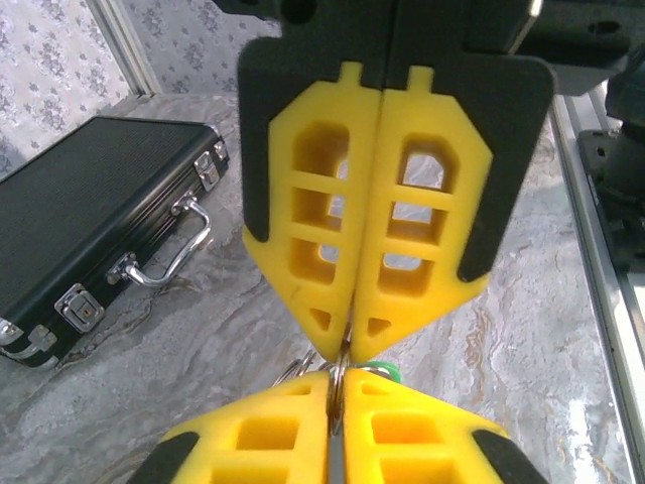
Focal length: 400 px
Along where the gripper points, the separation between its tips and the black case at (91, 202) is 28.7 centimeters.
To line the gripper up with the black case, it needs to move 23.3 centimeters left.
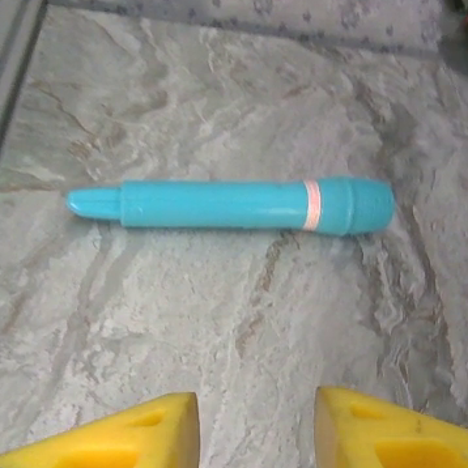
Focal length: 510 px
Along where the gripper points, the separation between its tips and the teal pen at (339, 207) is 27.1 centimeters.
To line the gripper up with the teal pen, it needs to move 6.3 centimeters right.
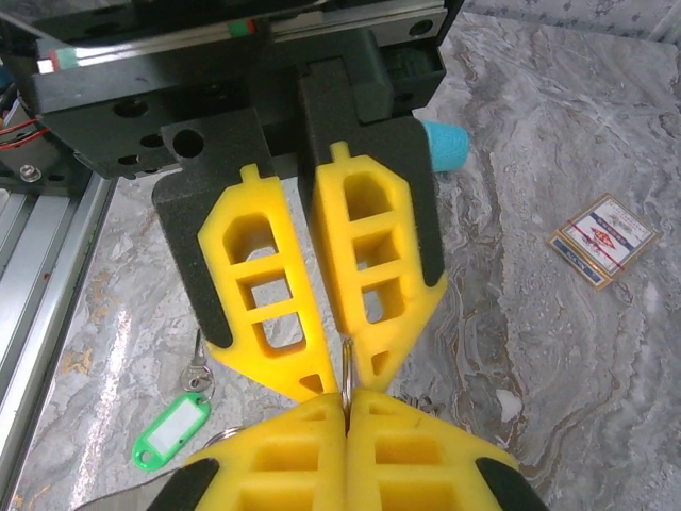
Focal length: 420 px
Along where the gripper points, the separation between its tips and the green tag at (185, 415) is 11.2 centimeters.
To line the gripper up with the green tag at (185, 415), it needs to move 9.3 centimeters left.
